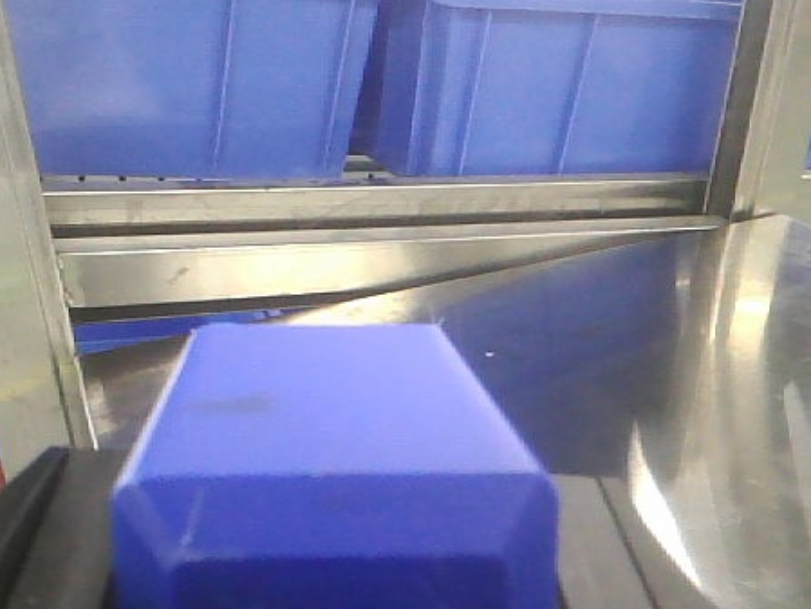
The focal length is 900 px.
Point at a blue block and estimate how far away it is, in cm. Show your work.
Position in the image: (336, 514)
Endpoints: (116, 566), (555, 566)
Size in pixels = 555 − 116 = 439 px
True size ≈ 4.0 cm
Distance = focal length × true size ÷ size in pixels = 900 × 4.0 ÷ 439 = 8.2 cm
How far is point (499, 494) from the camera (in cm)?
7.9
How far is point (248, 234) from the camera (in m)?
0.650
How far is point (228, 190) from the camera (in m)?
0.655
